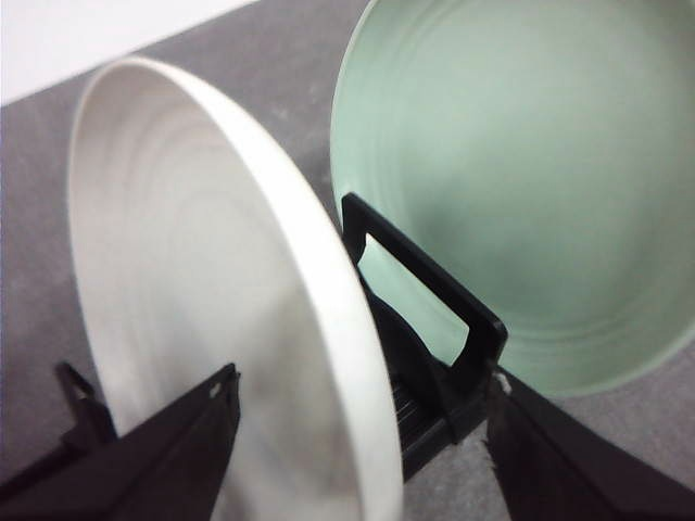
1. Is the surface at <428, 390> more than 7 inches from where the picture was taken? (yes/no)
Yes
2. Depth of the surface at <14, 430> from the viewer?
0.266 metres.
